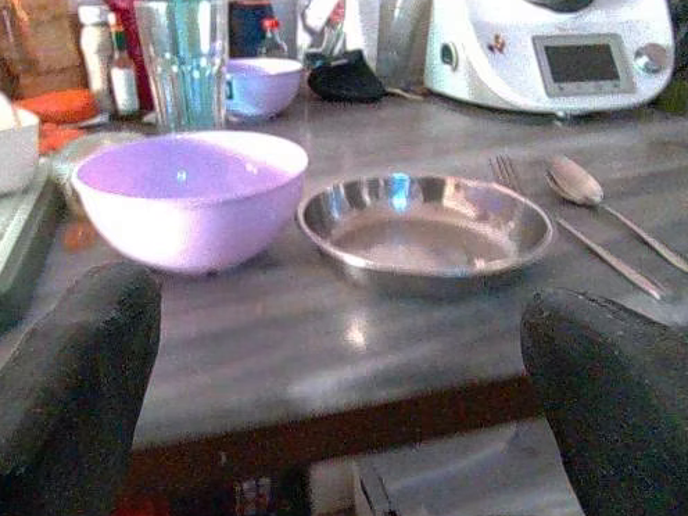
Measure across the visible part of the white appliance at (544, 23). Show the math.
Real size: about 30.2 cm
Edges: (430, 23), (670, 23)
Size in the image = 670 - 430 = 240 px
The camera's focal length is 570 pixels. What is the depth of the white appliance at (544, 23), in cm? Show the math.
Depth = focal length * real size / size in the image = 570 * 30.2 / 240 = 71.7 cm
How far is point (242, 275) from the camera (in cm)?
35.3
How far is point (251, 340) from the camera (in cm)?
29.6
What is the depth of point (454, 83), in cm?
76.7
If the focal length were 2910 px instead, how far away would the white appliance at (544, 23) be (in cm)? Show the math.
Depth = focal length * real size / size in the image = 2910 * 30.2 / 240 = 366.2 cm
